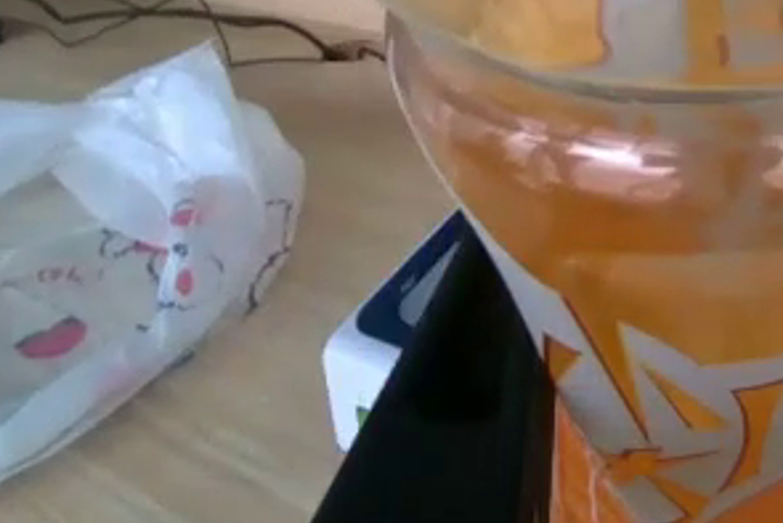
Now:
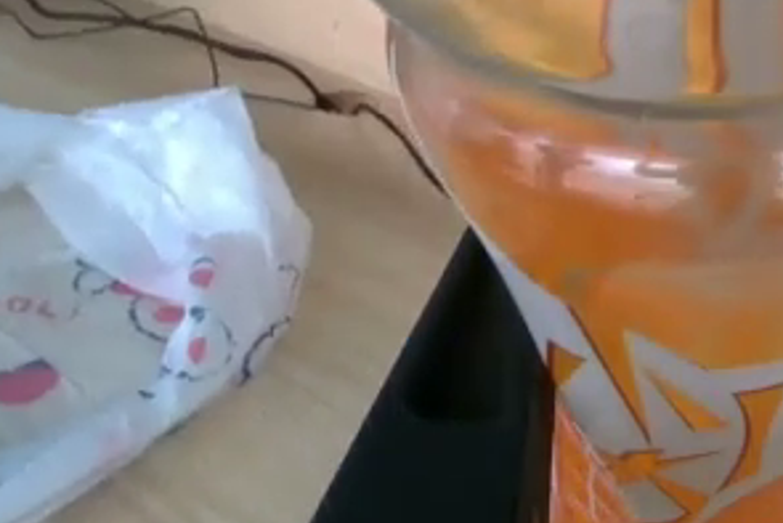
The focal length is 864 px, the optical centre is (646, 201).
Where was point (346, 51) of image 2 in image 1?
[346, 0]
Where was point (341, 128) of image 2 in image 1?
[345, 74]
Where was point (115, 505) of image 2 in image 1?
[133, 430]
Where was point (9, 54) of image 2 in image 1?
[43, 63]
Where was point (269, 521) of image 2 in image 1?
[268, 425]
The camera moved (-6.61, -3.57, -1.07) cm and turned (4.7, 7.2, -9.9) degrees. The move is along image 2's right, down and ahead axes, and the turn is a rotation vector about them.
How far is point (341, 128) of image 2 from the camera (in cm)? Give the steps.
Match in image 1: (345, 74)
Lens distortion: small
Corrected for the turn = (345, 74) rotated by (-4.7, -7.2, 9.9) degrees = (244, 79)
Parallax in x = 244 - 341 = -97 px
Pixels from centre = 244 - 646 = -402 px
Depth = (focal length * move right - pixels from centre * move ahead) / parallax = (864 * (-6.61) - (-402) * (-1.07)) / (-97) = (-5711.04 - 430.14) / (-97) = -6141.18 / (-97) = 63.3 cm
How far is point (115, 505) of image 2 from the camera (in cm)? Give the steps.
Match in image 1: (133, 430)
Lens distortion: small
Corrected for the turn = (133, 430) rotated by (-4.7, -7.2, 9.9) degrees = (-84, 419)
Parallax in x = -84 - 115 = -199 px
Pixels from centre = -84 - 646 = -730 px
Depth = (focal length * move right - pixels from centre * move ahead) / parallax = (864 * (-6.61) - (-730) * (-1.07)) / (-199) = (-5711.04 - 781.1) / (-199) = -6492.14 / (-199) = 32.6 cm
